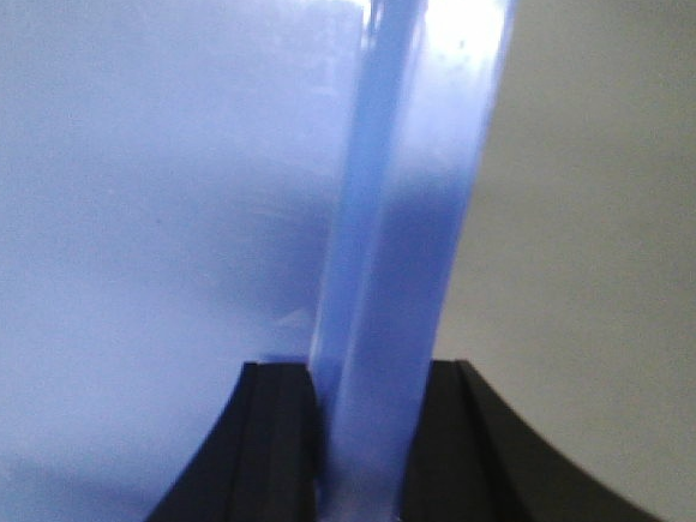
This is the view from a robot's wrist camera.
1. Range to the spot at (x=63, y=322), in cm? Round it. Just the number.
16
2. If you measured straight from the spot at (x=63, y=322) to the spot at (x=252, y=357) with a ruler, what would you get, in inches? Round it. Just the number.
2
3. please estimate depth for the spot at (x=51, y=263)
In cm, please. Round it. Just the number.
15
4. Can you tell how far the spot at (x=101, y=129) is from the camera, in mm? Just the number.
144
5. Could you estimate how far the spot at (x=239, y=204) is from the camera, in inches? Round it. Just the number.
6
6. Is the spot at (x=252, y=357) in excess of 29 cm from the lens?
no
